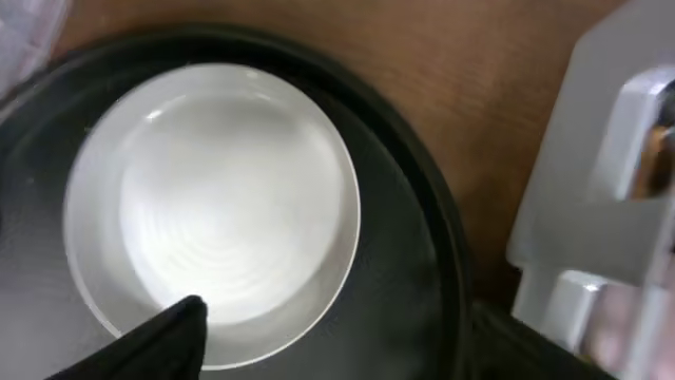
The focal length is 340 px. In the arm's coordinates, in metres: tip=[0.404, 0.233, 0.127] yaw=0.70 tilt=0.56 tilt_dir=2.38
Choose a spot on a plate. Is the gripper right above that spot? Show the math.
Plate: pixel (211, 201)
Spot straight below the gripper: (347, 269)
Error right in the image ≈ -0.092 m
Error up in the image ≈ 0.042 m
Image right, in the arm's axes = (cos(yaw), sin(yaw)) = (cos(0.70), sin(0.70)) = (0.765, 0.644)
Image up, in the arm's axes = (-sin(yaw), cos(yaw)) = (-0.644, 0.765)
Move = error right × image right + error up × image up = -0.092 × (0.765, 0.644) + 0.042 × (-0.644, 0.765) = (-0.097, -0.027) m
Target = tip + move = (0.404, 0.233) + (-0.097, -0.027) = (0.307, 0.206) m
Length of the move = √((-0.097)² + (-0.027)²) = 0.101 m
Lined up (within 0.02 m)? 0.101 ≥ 0.02, so no
